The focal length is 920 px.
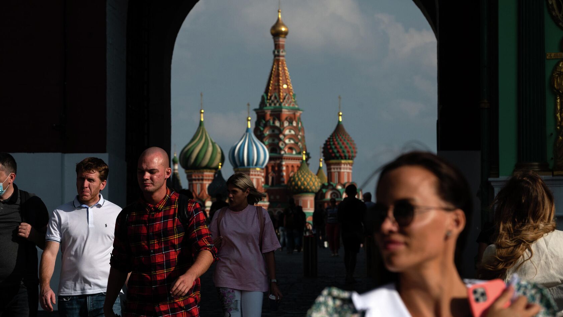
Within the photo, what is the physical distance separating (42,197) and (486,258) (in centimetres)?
789

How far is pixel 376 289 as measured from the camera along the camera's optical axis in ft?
6.78

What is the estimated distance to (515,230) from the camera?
4.05 metres

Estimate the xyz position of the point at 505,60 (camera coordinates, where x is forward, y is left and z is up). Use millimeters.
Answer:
(11197, -2743, 1199)

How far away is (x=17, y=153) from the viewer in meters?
11.1

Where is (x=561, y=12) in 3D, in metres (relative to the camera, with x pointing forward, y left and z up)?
(11.10, -3.40, 1.77)

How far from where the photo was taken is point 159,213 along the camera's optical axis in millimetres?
4908

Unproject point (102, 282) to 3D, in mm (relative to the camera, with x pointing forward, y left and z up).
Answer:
(5415, 1058, -736)

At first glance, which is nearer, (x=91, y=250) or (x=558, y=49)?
(x=91, y=250)

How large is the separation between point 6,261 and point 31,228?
9.9 inches

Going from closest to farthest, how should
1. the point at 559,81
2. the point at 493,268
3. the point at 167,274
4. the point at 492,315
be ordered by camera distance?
the point at 492,315, the point at 493,268, the point at 167,274, the point at 559,81

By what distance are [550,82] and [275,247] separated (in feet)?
19.1

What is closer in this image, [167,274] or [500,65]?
[167,274]

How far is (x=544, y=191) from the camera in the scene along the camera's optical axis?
159 inches

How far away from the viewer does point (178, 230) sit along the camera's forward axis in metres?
4.90

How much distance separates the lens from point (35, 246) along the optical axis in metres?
6.18

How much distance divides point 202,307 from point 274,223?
29141 millimetres

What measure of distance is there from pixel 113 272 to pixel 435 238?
10.5ft

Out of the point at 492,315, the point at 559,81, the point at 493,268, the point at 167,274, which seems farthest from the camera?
the point at 559,81

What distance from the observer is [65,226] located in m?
5.48

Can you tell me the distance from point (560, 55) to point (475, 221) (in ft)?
11.3

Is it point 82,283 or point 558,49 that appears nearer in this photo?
point 82,283

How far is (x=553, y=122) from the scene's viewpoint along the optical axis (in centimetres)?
1109
